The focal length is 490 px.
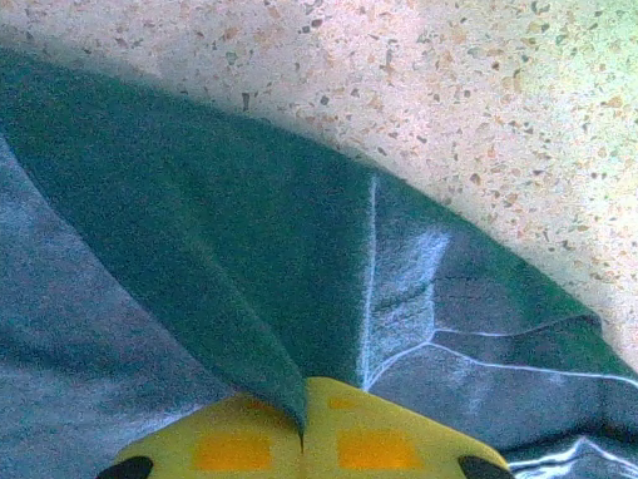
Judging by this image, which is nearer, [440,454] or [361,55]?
[440,454]

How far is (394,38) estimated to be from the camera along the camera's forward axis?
0.433 ft

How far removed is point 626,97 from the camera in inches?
5.78

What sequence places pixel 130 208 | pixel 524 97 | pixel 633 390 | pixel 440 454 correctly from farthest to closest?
pixel 633 390
pixel 524 97
pixel 130 208
pixel 440 454

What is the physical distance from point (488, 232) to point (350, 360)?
2.31 inches

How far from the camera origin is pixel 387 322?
0.154m

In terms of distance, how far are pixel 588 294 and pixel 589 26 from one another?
0.280ft

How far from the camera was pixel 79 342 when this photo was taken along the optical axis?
0.489ft

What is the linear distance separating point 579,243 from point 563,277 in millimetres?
12

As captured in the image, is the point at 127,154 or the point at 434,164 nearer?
the point at 127,154

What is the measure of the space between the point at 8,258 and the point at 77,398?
1.94 inches

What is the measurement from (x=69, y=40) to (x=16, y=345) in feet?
0.301

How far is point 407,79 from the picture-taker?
0.447ft

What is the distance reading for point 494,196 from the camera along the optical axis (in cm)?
15.2

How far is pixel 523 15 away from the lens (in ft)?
0.441

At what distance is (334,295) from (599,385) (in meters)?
0.103

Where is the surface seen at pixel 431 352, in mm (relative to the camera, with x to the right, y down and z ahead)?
(37, 37, 164)

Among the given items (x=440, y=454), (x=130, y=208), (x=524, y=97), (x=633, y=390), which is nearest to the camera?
(x=440, y=454)

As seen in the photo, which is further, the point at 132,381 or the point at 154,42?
the point at 132,381

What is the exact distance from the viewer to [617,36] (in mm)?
140

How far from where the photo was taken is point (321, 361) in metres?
0.146

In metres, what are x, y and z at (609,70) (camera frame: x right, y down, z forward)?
(0.084, -0.049, 0.143)

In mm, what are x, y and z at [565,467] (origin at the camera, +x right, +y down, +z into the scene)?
(90, 83, 185)
